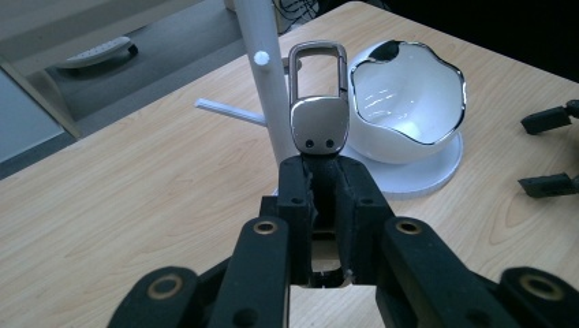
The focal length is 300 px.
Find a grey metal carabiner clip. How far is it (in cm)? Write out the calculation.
Position in the image: (320, 112)
Edge pixels: (316, 41), (321, 154)
Size in the image = sqrt((321 - 316)^2 + (154 - 41)^2) = 113 px
Real size: about 4.3 cm
Depth = focal length * real size / size in the image = 300 * 4.3 / 113 = 11.4 cm
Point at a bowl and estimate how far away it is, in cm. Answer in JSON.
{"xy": [407, 90], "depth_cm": 35.3}
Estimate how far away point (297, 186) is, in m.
0.089
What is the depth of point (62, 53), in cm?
117.6
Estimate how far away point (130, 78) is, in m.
1.586
